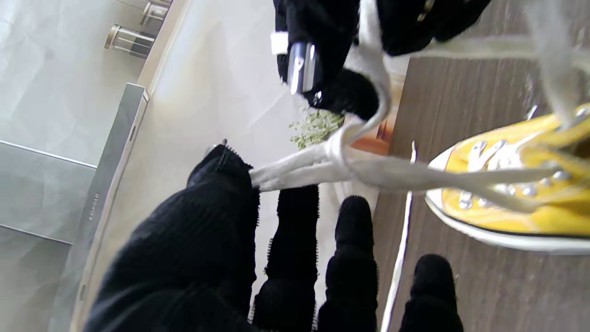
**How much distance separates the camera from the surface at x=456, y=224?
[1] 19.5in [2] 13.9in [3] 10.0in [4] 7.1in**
[4] 7.1in

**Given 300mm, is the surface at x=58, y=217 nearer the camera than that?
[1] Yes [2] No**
[2] No

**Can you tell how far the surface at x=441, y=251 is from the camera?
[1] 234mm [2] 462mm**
[1] 234mm

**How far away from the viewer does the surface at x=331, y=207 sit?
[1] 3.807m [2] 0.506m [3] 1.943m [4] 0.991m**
[2] 0.506m

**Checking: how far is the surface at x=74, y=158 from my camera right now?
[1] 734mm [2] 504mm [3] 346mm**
[2] 504mm

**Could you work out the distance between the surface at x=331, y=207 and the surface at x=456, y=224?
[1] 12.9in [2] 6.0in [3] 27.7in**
[1] 12.9in

